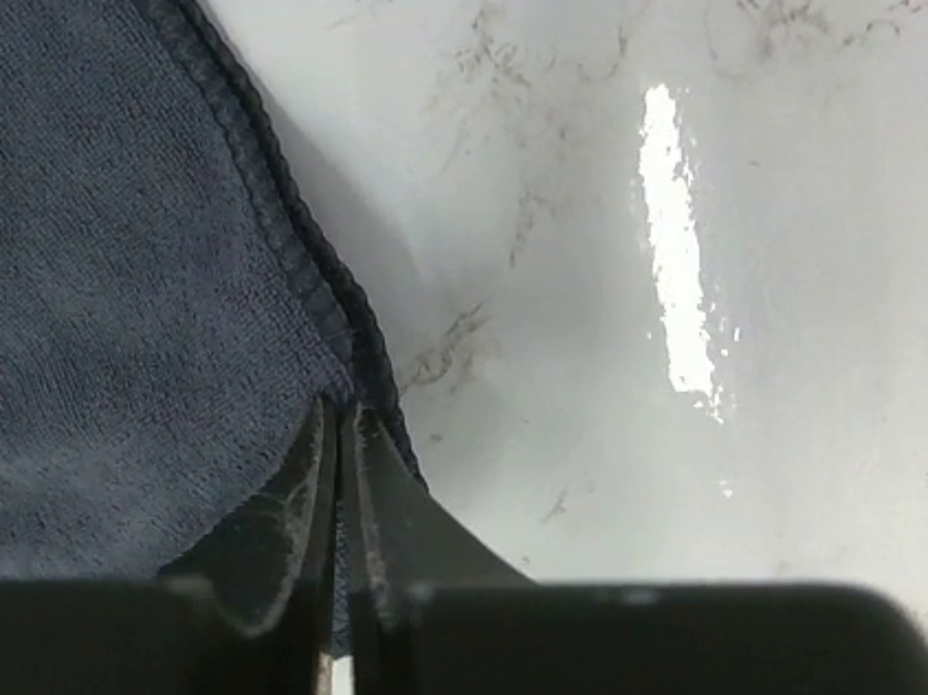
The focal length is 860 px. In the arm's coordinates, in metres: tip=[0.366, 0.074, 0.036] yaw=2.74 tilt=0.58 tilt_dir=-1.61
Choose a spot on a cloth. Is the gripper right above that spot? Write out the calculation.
Cloth: pixel (5, 300)
Where the gripper would land: (367, 372)
Error right in the picture ≈ -0.070 m
Error up in the picture ≈ 0.015 m
Picture right, in the arm's axes = (cos(yaw), sin(yaw)) = (cos(2.74), sin(2.74)) = (-0.920, 0.391)
Picture up, in the arm's axes = (-sin(yaw), cos(yaw)) = (-0.391, -0.920)
Move = error right × picture right + error up × picture up = -0.070 × (-0.920, 0.391) + 0.015 × (-0.391, -0.920) = (0.059, -0.041) m
Goal = tip + move = (0.366, 0.074) + (0.059, -0.041) = (0.425, 0.033) m
Length of the move = √(0.059² + (-0.041)²) = 0.072 m
Lined up (within 0.02 m)? 0.072 ≥ 0.02, so no
